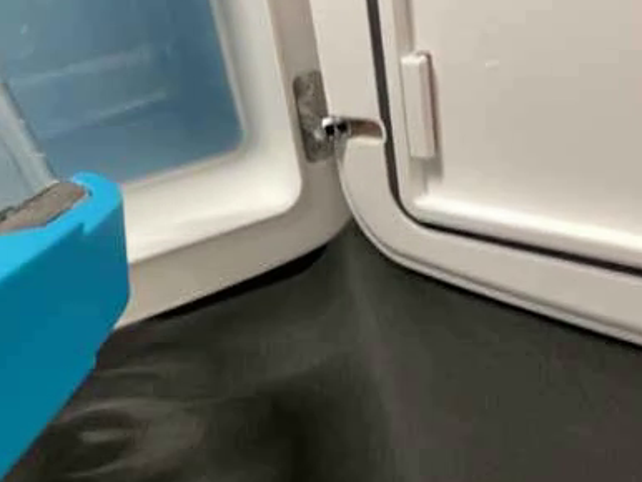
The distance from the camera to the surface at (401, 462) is 20.1 cm.
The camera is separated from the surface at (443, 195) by 25.7 cm.
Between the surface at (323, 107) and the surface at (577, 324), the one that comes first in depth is the surface at (577, 324).
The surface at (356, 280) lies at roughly 28.3 cm from the camera.
